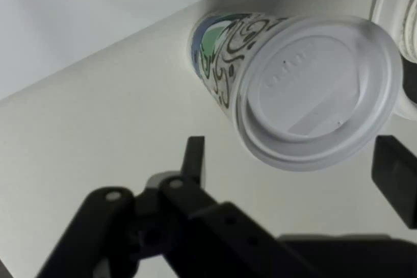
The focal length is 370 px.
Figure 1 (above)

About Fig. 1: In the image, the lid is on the right.
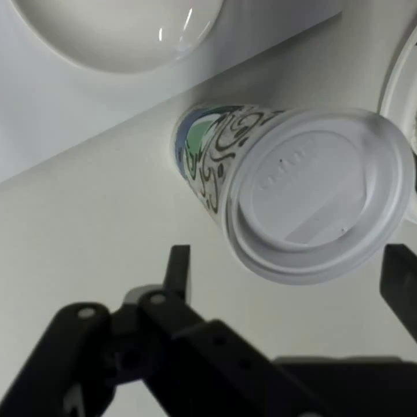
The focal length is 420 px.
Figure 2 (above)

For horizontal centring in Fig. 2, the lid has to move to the left.
